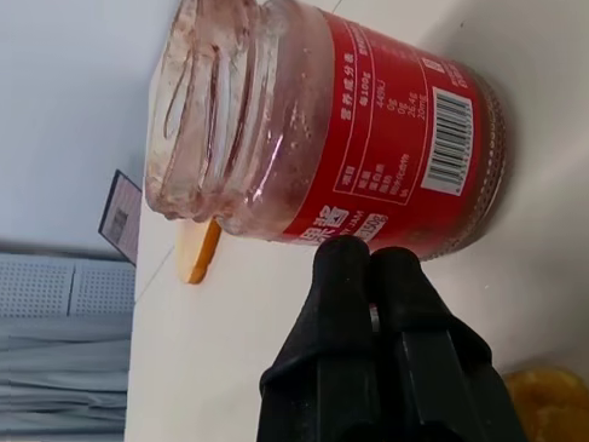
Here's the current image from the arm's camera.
The estimated depth of pixel [350, 164] from the camera is 10.1 cm.
Pixel [530, 188] is at a depth of 11.4 cm.
The camera's distance to pixel [585, 97] comes out to 10.4 cm.
Pixel [191, 6] has a depth from the camera of 10.3 cm.
